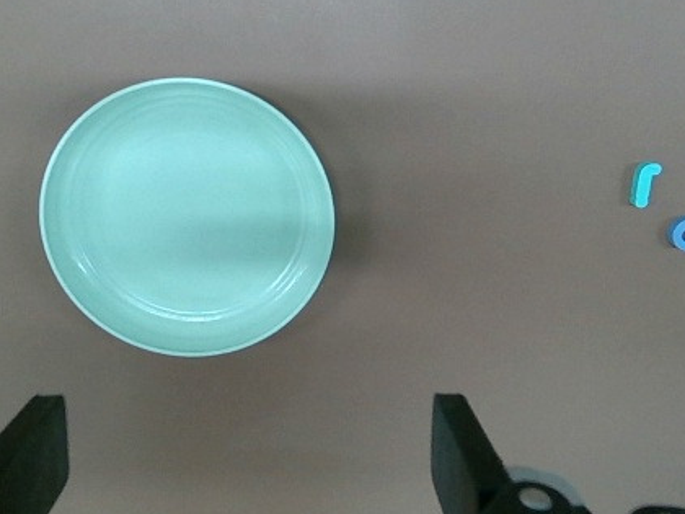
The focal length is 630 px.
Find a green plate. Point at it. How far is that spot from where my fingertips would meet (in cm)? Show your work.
Where the fingertips would meet: pixel (250, 409), depth ≈ 16.4 cm
Green plate: pixel (190, 224), depth ≈ 44.8 cm
Forward = object depth - fingertip depth = 44.8 - 16.4 = 28.4 cm
Right of the fingertips ≈ -6.1 cm
Down from the fingertips ≈ -2.4 cm
Total distance = sqrt(forward^2 + right^2 + down^2) = sqrt(28.4^2 + (-6.1)^2 + (-2.4)^2) = 29.1 cm
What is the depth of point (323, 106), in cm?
43.2
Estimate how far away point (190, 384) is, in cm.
48.5
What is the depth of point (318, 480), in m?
0.509
